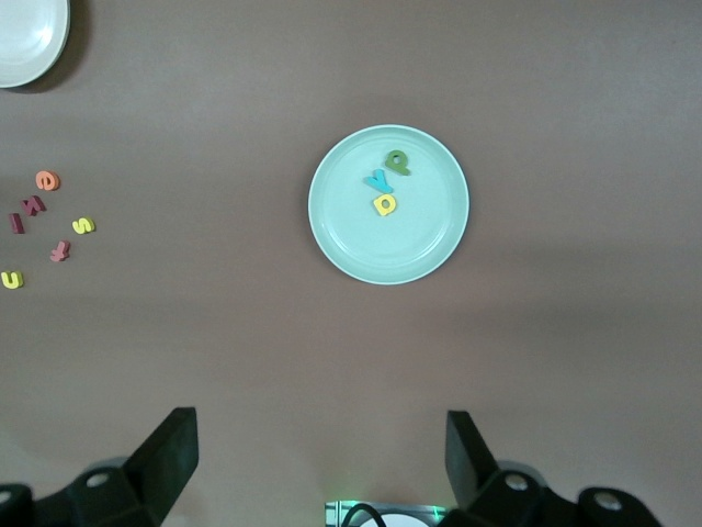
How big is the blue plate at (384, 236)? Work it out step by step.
True size ≈ 19.9 cm
Edges: (308, 204), (468, 204)
Size in the image = 468 - 308 = 160 px
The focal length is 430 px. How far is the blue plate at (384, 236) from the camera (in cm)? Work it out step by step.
Depth = focal length · true size / size in the image = 430 · 19.9 / 160 = 53.5 cm
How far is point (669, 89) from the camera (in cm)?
49.7
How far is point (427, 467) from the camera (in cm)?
65.0
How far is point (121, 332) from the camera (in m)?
0.62
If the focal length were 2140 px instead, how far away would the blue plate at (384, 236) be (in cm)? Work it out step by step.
Depth = focal length · true size / size in the image = 2140 · 19.9 / 160 = 266.2 cm
